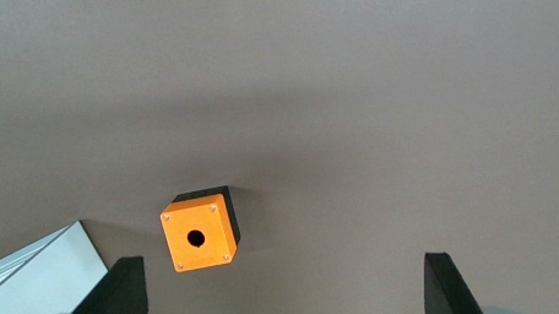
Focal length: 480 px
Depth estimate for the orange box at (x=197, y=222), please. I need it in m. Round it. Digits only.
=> 0.57
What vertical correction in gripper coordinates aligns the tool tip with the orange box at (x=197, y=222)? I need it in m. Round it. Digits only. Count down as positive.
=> 0.15
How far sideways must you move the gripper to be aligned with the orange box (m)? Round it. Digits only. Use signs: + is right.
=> -0.13
